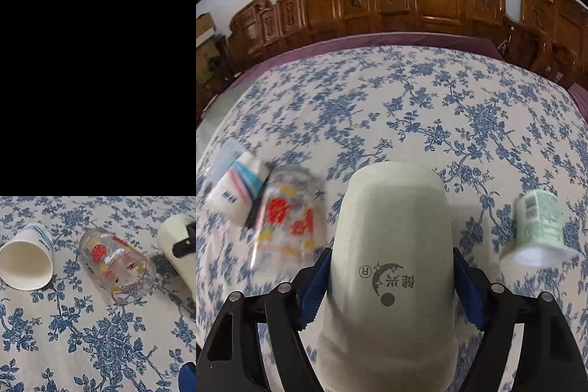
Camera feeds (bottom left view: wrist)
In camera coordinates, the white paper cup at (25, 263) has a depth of 26 centimeters.
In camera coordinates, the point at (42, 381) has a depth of 19 centimeters.
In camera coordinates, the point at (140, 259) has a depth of 26 centimeters.
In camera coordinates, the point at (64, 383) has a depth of 20 centimeters.
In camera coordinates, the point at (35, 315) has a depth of 25 centimeters.
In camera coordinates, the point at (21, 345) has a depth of 22 centimeters.
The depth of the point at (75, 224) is 43 centimeters.
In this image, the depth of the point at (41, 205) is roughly 48 centimeters.
